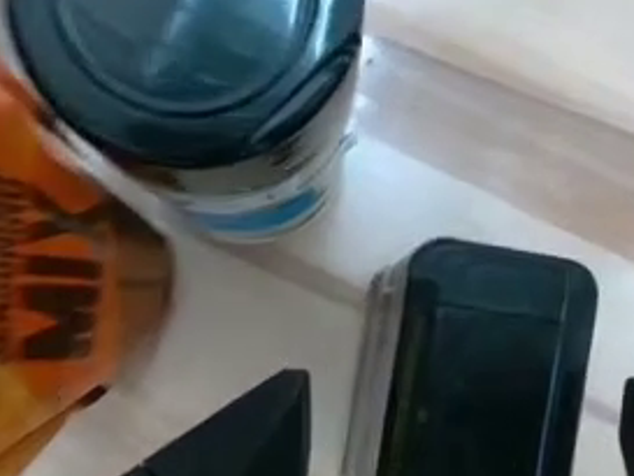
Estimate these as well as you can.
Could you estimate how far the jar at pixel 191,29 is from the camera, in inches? 4
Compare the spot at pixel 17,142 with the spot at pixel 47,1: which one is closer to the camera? spot at pixel 47,1
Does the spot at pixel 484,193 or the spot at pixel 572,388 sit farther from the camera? spot at pixel 484,193
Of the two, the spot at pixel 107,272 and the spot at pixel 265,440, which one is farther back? spot at pixel 107,272
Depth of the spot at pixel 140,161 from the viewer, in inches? 4
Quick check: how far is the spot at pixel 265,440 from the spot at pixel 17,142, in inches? 3
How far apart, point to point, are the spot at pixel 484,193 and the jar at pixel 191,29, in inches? 5
